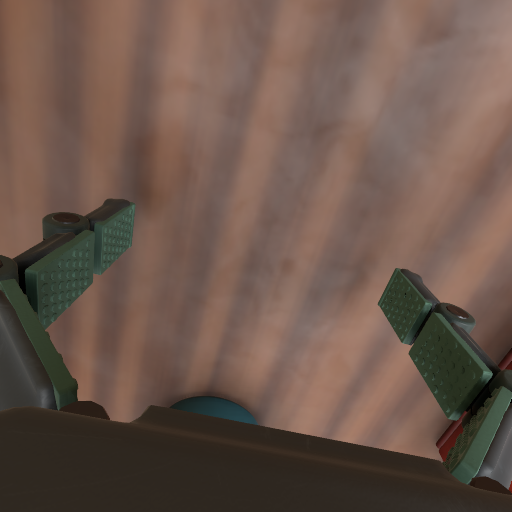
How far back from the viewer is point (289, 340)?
230mm

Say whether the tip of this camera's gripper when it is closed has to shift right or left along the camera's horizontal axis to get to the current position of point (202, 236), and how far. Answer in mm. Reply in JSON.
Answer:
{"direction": "left", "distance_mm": 38}

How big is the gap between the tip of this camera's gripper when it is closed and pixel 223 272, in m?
0.047

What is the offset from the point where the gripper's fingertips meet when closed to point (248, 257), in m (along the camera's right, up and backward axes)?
(-0.009, -0.001, -0.032)

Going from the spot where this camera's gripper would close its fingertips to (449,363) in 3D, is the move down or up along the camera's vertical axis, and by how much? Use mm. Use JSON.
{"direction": "down", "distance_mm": 40}

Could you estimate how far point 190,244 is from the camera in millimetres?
201

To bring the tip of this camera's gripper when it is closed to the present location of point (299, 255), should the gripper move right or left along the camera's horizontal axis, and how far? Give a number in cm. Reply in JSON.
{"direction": "right", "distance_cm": 2.3}

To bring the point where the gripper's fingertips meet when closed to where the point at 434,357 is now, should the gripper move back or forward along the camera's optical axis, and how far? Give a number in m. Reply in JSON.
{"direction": "back", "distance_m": 0.043}

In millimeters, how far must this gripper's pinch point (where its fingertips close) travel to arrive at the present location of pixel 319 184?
52

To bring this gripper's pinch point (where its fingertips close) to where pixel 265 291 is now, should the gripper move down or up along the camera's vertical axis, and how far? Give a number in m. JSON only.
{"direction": "down", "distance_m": 0.023}

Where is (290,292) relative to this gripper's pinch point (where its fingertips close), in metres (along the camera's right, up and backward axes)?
(0.018, -0.024, -0.042)

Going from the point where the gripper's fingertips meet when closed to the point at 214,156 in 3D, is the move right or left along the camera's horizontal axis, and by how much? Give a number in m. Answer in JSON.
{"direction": "left", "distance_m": 0.027}

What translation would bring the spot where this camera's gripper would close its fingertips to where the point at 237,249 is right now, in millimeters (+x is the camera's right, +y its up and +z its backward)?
(-16, 4, -30)

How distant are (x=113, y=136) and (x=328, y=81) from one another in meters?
0.117

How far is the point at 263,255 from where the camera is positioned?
20.2cm

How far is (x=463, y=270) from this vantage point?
0.655ft

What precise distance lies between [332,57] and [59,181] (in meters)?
0.164

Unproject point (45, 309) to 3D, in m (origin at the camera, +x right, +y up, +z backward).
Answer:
(-0.066, -0.017, -0.101)

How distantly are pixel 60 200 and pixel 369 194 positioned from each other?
182mm

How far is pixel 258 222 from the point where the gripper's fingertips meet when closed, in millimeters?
30
